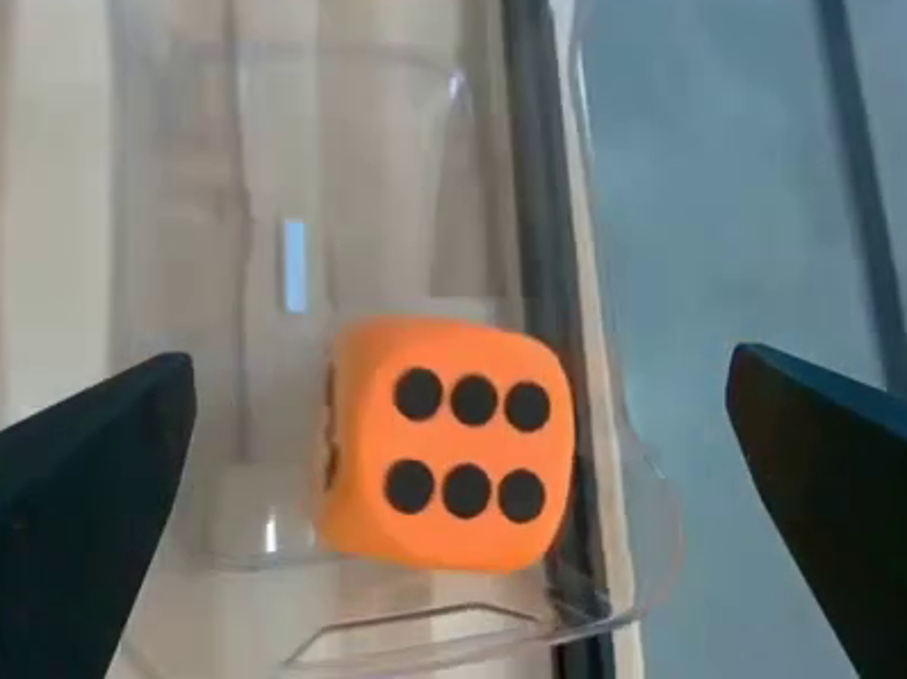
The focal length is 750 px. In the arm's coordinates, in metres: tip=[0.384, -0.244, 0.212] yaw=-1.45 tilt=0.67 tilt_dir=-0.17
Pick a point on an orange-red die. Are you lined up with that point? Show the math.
Orange-red die: at (440, 461)
Spot straight below the gripper: (342, 437)
Offset right in the picture ≈ 0.030 m
Offset up in the picture ≈ -0.008 m
Picture right, in the arm's axes = (cos(yaw), sin(yaw)) = (cos(-1.45), sin(-1.45)) = (0.121, -0.993)
Picture up, in the arm's axes = (-sin(yaw), cos(yaw)) = (0.993, 0.121)
Move = offset right × picture right + offset up × picture up = 0.030 × (0.121, -0.993) + (-0.008) × (0.993, 0.121) = (-0.004, -0.031) m
New position = tip + move = (0.384, -0.244) + (-0.004, -0.031) = (0.380, -0.275) m
Distance to move = √((-0.004)² + (-0.031)²) = 0.031 m
Lined up (within 0.02 m)? 0.031 ≥ 0.02, so no
